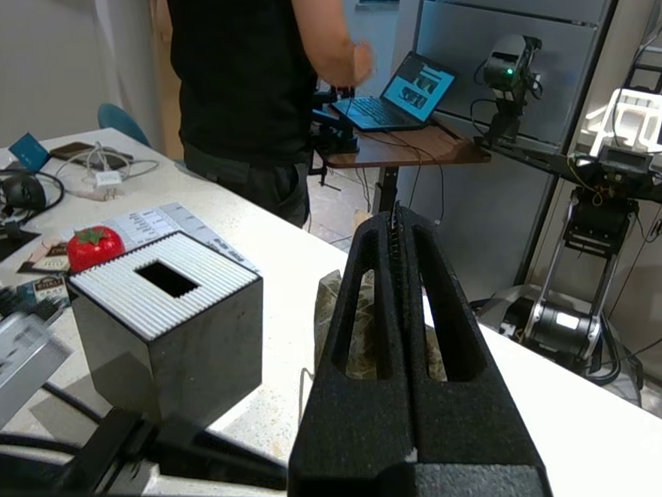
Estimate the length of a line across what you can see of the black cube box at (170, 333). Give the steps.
Actual span ≈ 19.3 cm
Edges: (85, 357), (262, 309)
Span in the image = √((262 - 85)² + (357 - 309)²) = 183 px
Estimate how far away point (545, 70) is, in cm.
152.1
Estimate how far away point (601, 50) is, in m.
1.475
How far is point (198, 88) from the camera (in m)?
1.038
